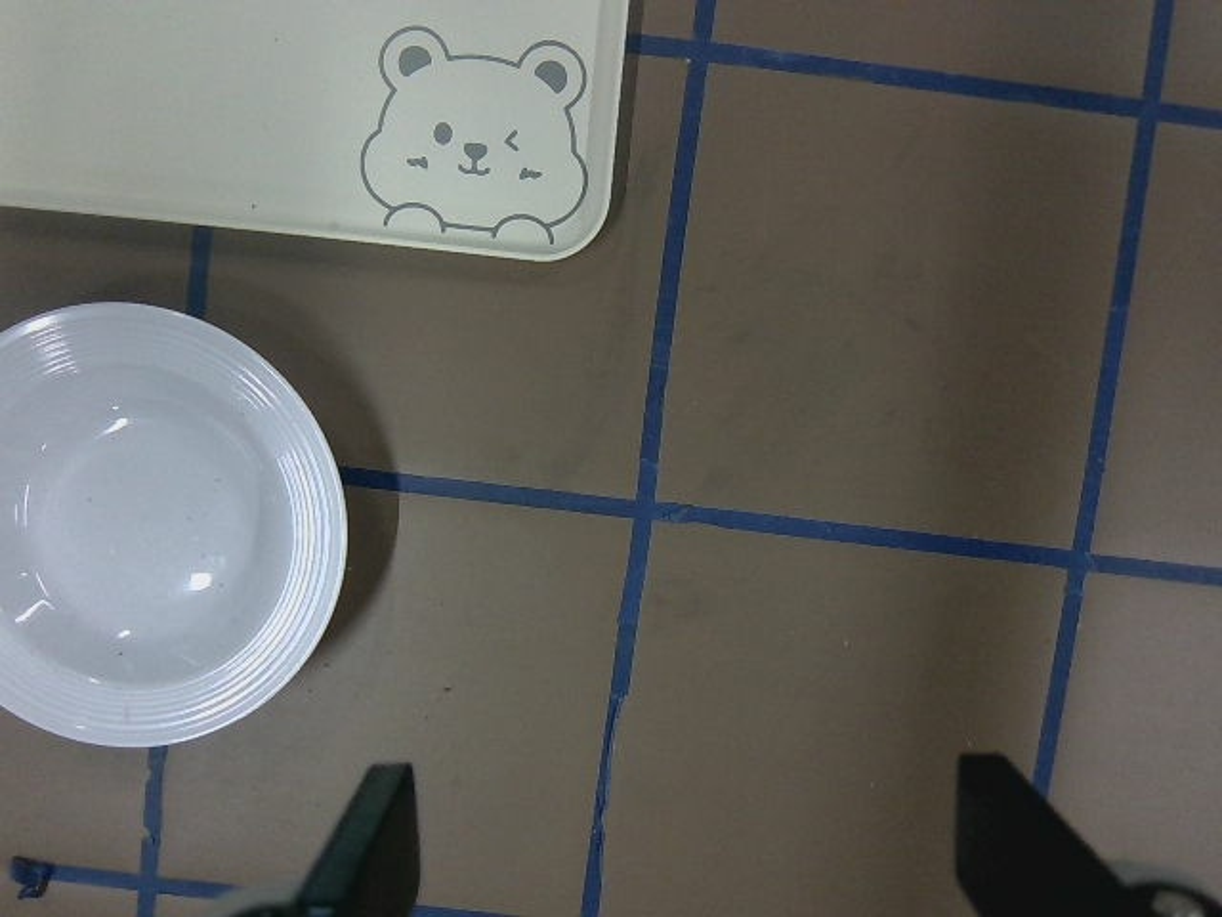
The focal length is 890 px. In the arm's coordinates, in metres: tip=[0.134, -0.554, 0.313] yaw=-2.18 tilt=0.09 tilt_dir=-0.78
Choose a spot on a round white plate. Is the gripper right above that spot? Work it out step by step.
Round white plate: at (176, 526)
Where the gripper would land: (631, 554)
Error right in the picture: about -0.238 m
Error up in the picture: about 0.020 m
Picture right, in the arm's axes = (cos(yaw), sin(yaw)) = (cos(-2.18), sin(-2.18)) = (-0.572, -0.820)
Picture up, in the arm's axes = (-sin(yaw), cos(yaw)) = (0.820, -0.572)
Move = error right * picture right + error up * picture up = -0.238 * (-0.572, -0.820) + 0.020 * (0.820, -0.572) = (0.153, 0.184) m
Goal = tip + move = (0.134, -0.554) + (0.153, 0.184) = (0.287, -0.370) m
Length of the move = sqrt(0.153^2 + 0.184^2) = 0.239 m
Lined up (within 0.02 m)? 0.239 >= 0.02, so no
